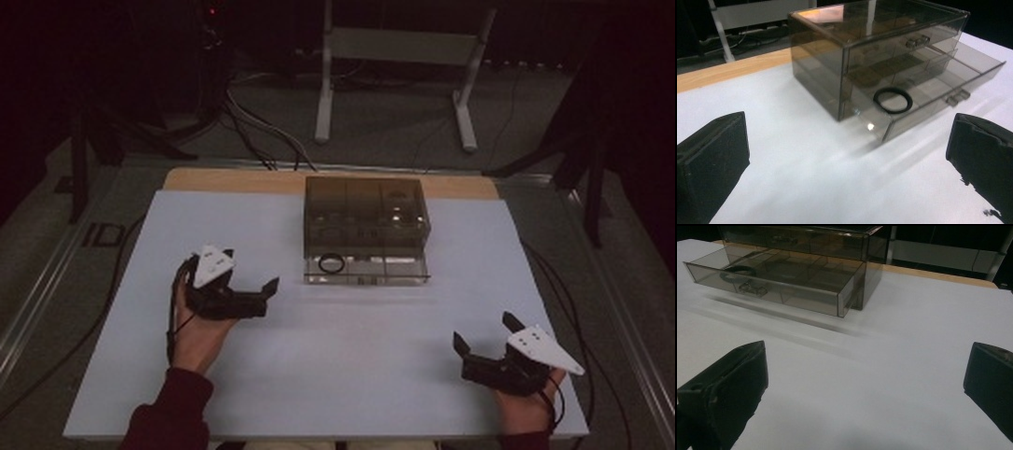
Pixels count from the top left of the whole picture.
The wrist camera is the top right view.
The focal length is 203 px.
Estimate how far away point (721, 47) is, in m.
1.813
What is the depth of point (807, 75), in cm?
29.7
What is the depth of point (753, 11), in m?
1.554
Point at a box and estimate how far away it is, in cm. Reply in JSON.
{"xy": [873, 42], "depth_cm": 22.1}
